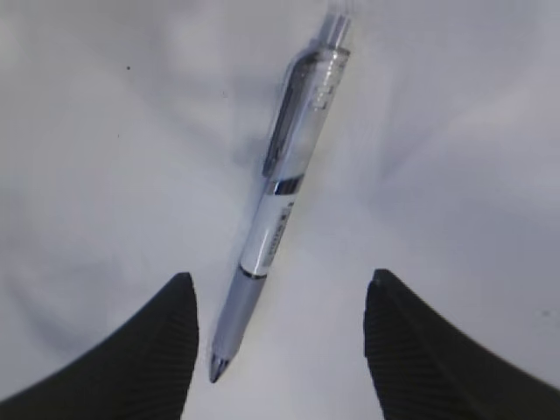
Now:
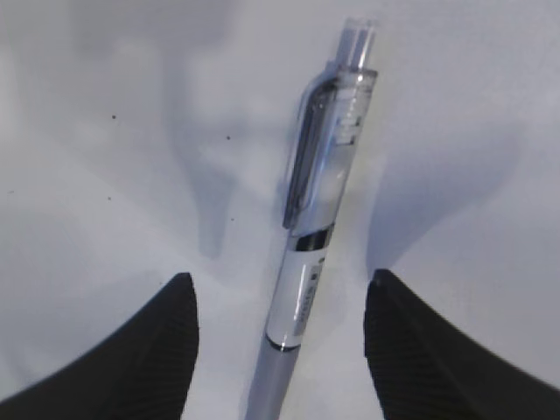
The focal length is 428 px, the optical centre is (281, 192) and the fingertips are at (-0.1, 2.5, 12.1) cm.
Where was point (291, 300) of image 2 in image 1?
[263, 237]
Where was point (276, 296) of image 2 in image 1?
[251, 232]
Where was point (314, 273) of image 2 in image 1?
[284, 214]
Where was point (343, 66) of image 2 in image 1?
[323, 43]
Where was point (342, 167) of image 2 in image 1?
[315, 127]
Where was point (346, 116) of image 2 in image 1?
[321, 85]
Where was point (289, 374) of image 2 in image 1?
[256, 297]
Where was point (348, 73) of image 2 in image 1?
[327, 49]
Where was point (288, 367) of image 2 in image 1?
[256, 292]
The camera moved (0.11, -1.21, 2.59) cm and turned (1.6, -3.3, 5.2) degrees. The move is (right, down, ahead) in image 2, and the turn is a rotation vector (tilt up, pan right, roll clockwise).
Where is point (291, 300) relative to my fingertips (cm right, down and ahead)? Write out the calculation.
Same point in image 1: (263, 237)
Lens distortion: small
Corrected for the turn = (263, 237) rotated by (-1.6, 3.3, -5.2) degrees = (292, 249)
Disparity in y = 249 - 300 = -51 px
Pixels from centre = 249 - 192 = 57 px
Depth = (focal length · move down - pixels from centre · move ahead) / disparity = (428 · (-1.21) - 57 · 2.59) / (-51) = (-517.88 - 147.63) / (-51) = -665.51 / (-51) = 13.0 cm
Right of the camera = (x - centre x) · depth / focal length = (291 - 281) · 13.0 / 428 = 0.3 cm
Down from the camera = (y - centre y) · depth / focal length = (300 - 192) · 13.0 / 428 = 3.3 cm
Offset = (right, down, depth) - fingertips = (0.3, 3.3, 13.0) - (-0.1, 2.5, 12.1) = (0.4, 0.8, 0.9) cm
Between the fingers? maybe
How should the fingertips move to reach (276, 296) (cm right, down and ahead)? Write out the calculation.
Same point in image 1: (251, 232)
Lens distortion: small
Corrected for the turn = (251, 232) rotated by (-1.6, 3.3, -5.2) degrees = (280, 245)
Disparity in y = 245 - 296 = -51 px
Pixels from centre = 245 - 192 = 53 px
Depth = (focal length · move down - pixels from centre · move ahead) / disparity = (428 · (-1.21) - 53 · 2.59) / (-51) = (-517.88 - 137.27) / (-51) = -655.15 / (-51) = 12.8 cm
Right of the camera = (x - centre x) · depth / focal length = (276 - 281) · 12.8 / 428 = -0.1 cm
Down from the camera = (y - centre y) · depth / focal length = (296 - 192) · 12.8 / 428 = 3.1 cm
Offset = (right, down, depth) - fingertips = (-0.1, 3.1, 12.8) - (-0.1, 2.5, 12.1) = (0.0, 0.6, 0.7) cm
Between the fingers? yes
